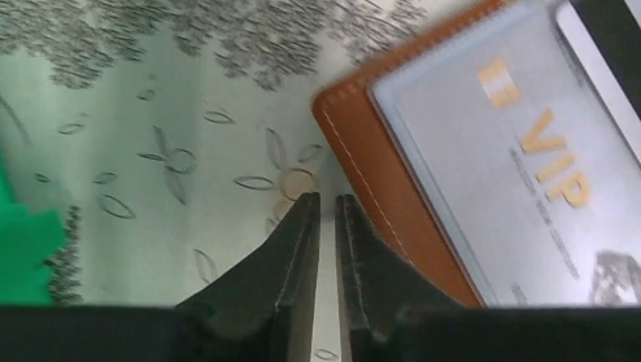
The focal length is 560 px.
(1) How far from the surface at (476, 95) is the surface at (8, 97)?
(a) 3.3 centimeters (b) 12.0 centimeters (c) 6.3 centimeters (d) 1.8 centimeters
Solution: (b) 12.0 centimeters
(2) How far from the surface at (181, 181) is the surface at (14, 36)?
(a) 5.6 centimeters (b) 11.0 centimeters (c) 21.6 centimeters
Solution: (a) 5.6 centimeters
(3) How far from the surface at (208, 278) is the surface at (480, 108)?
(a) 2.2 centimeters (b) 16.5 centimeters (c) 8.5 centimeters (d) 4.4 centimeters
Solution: (c) 8.5 centimeters
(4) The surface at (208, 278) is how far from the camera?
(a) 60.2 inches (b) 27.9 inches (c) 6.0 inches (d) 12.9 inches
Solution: (c) 6.0 inches
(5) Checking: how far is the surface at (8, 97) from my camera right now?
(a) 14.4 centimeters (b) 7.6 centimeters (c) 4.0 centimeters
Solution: (a) 14.4 centimeters
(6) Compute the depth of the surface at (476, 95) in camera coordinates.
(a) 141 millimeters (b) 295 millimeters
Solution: (a) 141 millimeters
